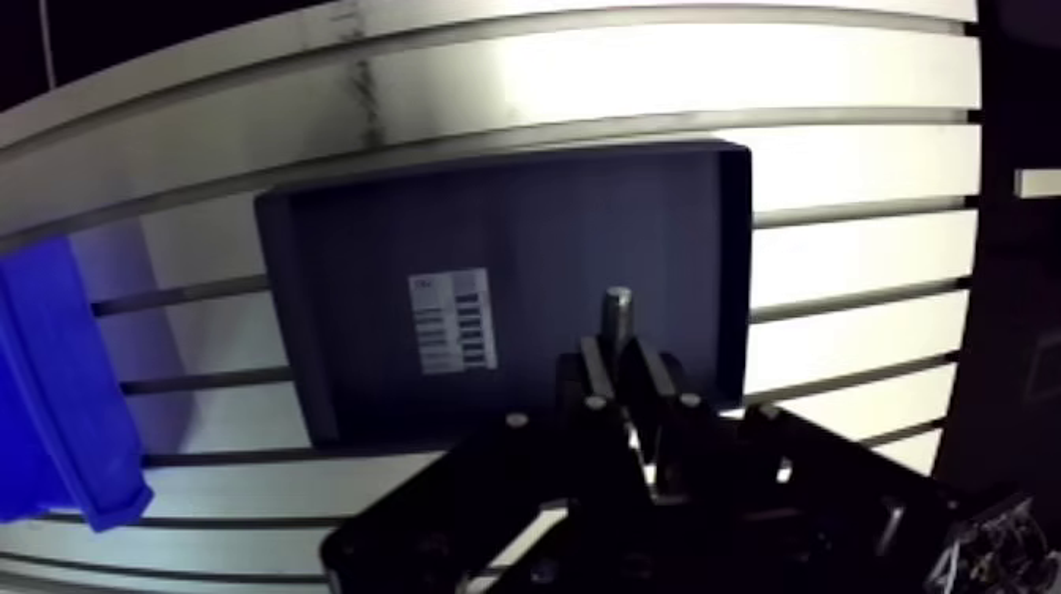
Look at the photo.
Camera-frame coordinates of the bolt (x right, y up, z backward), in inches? (1.2, -0.1, -6.7)
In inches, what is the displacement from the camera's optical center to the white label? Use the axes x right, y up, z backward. (-1.0, -0.3, -11.1)
